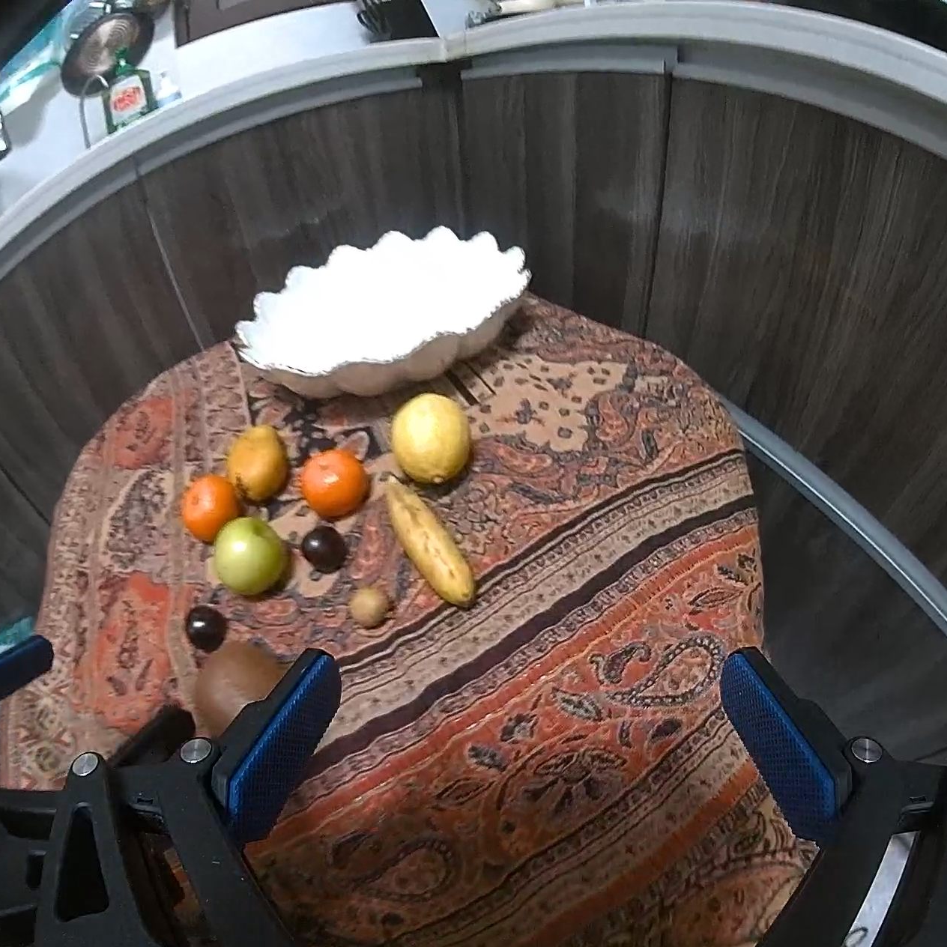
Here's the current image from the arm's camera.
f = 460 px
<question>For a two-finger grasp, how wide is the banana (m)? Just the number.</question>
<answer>0.026</answer>
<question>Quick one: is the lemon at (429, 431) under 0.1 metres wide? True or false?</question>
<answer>True.</answer>
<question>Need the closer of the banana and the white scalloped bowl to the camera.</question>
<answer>banana</answer>
